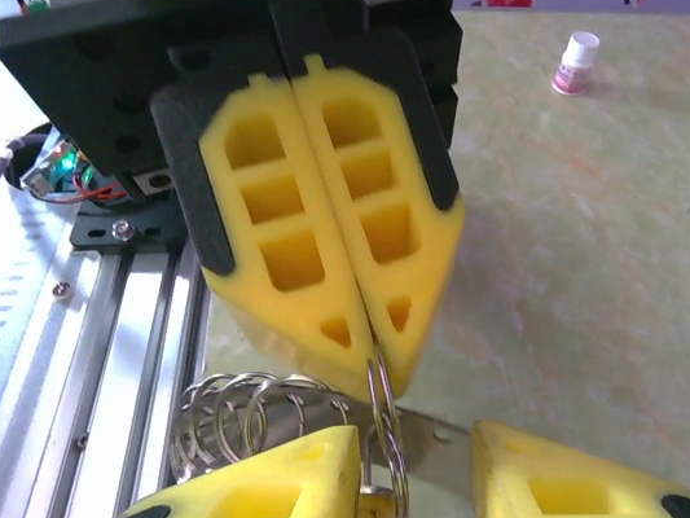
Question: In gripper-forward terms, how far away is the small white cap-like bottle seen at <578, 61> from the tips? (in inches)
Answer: The small white cap-like bottle seen at <578, 61>: 16.2 in.

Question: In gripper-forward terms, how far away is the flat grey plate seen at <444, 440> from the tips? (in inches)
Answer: The flat grey plate seen at <444, 440>: 5.3 in.

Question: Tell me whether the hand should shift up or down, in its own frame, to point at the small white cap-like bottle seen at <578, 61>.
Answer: To aim directly at the small white cap-like bottle seen at <578, 61>, the end effector must shift, in its own frame, up.

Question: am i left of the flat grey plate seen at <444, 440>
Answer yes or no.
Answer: Yes

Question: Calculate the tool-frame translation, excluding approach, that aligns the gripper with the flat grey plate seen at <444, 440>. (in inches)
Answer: In the gripper frame, pointing the fingers straight at the flat grey plate seen at <444, 440> calls for a shift of 0.7 in to the right and 5.3 in down.

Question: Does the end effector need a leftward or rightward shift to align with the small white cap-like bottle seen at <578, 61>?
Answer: Should be right.

